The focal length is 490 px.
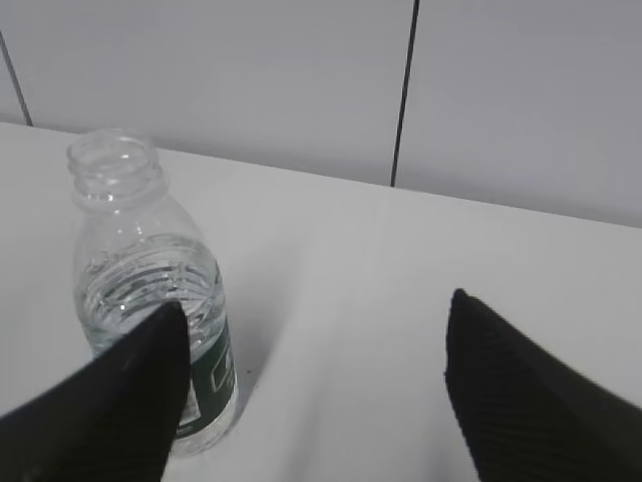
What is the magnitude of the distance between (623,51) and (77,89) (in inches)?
20.11

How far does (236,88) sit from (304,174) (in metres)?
0.106

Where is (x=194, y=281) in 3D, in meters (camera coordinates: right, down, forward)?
(-0.056, 0.025, 0.212)

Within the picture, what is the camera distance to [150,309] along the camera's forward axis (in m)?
0.203

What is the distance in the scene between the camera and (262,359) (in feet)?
1.040

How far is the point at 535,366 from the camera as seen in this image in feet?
0.282

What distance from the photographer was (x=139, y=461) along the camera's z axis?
9.0cm

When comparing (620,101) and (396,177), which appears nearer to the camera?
(620,101)

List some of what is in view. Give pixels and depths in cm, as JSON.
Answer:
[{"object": "bottle", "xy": [140, 257], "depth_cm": 20.0}]

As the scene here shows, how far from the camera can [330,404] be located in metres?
0.294

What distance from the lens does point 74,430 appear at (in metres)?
0.069

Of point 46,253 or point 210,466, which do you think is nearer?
point 210,466

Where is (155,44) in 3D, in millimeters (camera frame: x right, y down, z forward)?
(-160, -170, 473)

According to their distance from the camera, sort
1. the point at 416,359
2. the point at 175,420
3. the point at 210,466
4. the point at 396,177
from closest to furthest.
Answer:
the point at 175,420
the point at 210,466
the point at 416,359
the point at 396,177

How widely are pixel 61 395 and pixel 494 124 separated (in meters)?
0.429

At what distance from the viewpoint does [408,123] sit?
0.463 meters

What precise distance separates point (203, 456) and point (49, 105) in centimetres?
44.5

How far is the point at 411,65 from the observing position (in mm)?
429
